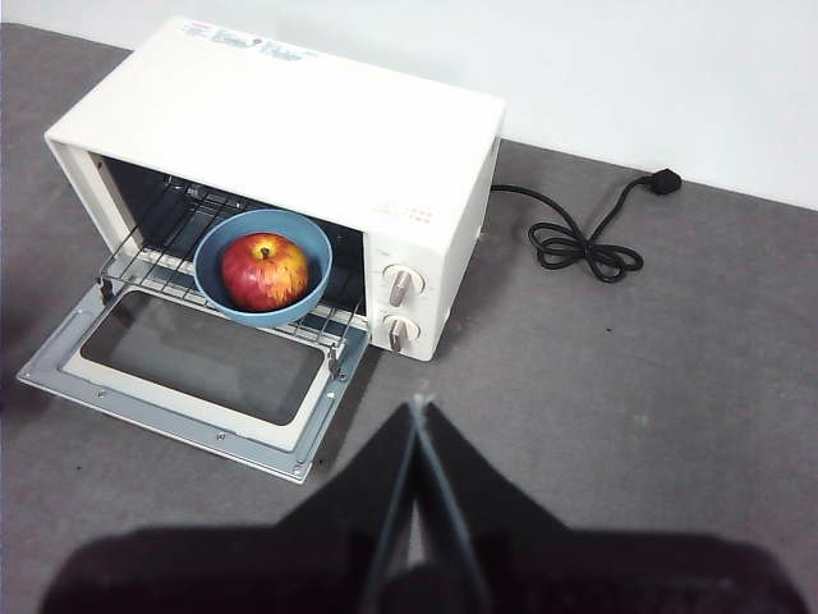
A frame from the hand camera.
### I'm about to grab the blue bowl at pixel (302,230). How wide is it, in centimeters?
11.9 centimeters

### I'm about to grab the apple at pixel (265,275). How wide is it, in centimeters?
7.2 centimeters

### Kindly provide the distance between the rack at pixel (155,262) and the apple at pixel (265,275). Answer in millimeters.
192 millimeters

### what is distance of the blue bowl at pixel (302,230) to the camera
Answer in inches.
21.3 inches

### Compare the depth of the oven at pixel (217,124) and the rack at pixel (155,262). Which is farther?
The rack

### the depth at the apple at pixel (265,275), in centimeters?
49.1 centimeters

